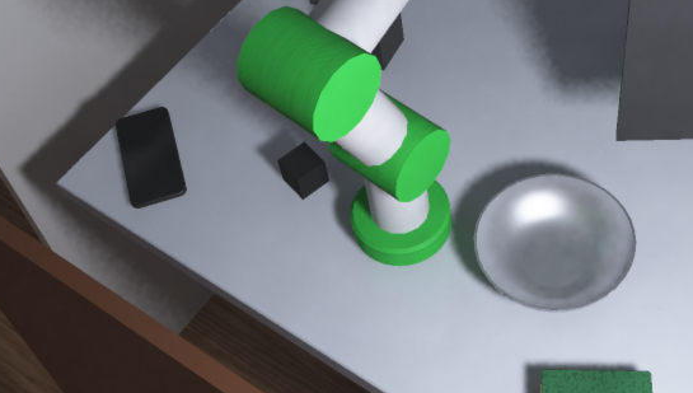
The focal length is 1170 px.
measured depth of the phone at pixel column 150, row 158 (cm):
147
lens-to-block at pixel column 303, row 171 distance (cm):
139
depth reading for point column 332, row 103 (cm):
102
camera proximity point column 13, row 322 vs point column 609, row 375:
point column 609, row 375
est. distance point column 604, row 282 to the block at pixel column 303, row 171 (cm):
37
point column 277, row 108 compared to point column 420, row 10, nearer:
point column 277, row 108
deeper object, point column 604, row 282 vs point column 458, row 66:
point column 458, row 66
